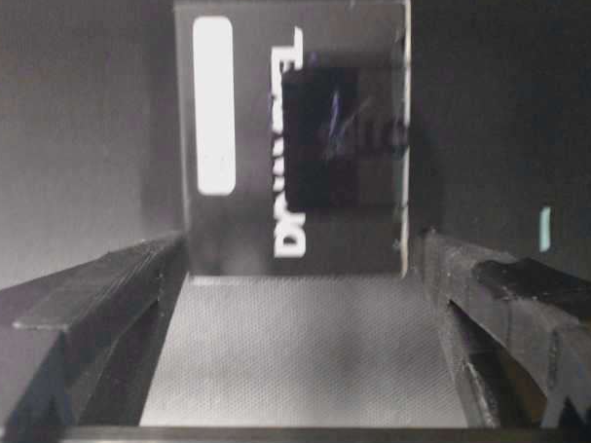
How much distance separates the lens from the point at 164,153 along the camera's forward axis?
0.193 m

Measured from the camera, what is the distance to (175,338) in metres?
0.202

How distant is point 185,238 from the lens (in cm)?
14.9

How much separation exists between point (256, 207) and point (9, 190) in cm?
9.3

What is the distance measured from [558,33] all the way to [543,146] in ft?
0.111

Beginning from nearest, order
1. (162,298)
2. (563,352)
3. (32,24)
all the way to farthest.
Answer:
1. (563,352)
2. (162,298)
3. (32,24)

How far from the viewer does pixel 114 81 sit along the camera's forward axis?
19.0 cm

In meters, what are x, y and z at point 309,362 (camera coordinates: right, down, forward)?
(0.004, 0.046, 0.204)

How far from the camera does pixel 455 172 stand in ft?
0.642

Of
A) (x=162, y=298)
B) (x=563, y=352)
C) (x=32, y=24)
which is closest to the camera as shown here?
(x=563, y=352)

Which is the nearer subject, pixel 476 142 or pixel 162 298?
pixel 162 298

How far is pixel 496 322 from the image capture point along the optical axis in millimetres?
123

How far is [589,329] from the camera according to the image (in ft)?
0.298

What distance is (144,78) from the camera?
0.622 feet

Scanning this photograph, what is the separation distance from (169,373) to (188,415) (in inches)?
0.62

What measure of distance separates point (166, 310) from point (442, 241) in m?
0.068

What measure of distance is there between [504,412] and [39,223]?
146mm

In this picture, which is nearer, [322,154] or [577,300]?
[577,300]

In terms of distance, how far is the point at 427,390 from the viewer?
206 millimetres

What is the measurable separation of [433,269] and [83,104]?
0.374ft

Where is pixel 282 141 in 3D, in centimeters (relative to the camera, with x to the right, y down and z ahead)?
(-0.3, -1.8, 14.4)

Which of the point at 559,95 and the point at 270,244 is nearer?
the point at 270,244

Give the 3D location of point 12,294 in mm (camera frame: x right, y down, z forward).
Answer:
(-46, 12, 102)
